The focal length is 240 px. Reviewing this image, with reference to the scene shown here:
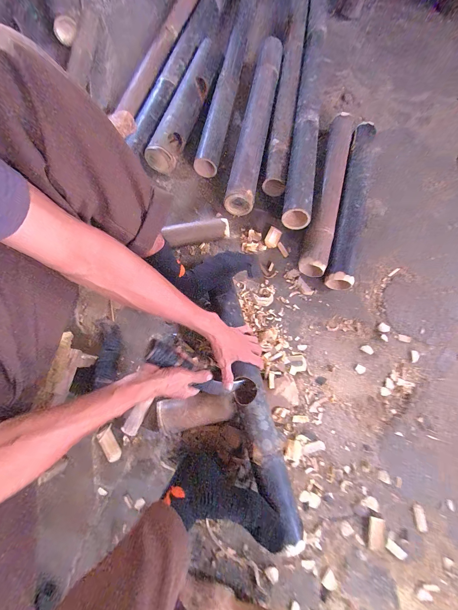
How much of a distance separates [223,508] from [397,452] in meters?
0.401

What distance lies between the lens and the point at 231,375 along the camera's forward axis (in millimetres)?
474

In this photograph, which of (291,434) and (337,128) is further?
(337,128)

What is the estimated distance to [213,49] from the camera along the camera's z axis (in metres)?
1.026

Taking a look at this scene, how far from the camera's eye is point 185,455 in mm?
522

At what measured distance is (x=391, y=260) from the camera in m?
0.665

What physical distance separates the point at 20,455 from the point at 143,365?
0.621ft

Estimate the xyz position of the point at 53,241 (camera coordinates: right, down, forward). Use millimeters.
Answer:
(-196, -71, 268)

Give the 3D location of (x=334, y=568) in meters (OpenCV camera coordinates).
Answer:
(0.211, 0.527, 0.481)

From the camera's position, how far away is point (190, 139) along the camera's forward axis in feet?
2.952

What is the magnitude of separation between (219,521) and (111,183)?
64.2cm

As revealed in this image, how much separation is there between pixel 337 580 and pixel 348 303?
1.893ft

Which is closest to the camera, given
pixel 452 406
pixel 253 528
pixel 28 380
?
pixel 28 380

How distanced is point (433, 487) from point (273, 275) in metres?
0.589

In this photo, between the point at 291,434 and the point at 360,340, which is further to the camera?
the point at 360,340

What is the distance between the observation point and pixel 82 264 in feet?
0.975

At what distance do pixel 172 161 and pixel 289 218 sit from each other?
0.384m

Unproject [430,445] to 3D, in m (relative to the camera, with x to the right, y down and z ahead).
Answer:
(0.459, 0.320, 0.547)

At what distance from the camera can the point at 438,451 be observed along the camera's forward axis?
54.6cm

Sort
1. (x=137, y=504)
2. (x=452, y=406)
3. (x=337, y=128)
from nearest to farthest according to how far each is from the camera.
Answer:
(x=137, y=504)
(x=452, y=406)
(x=337, y=128)

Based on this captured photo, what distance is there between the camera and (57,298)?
14.10 inches

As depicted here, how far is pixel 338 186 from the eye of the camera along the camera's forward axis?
3.300ft

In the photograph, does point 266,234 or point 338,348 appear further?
point 266,234
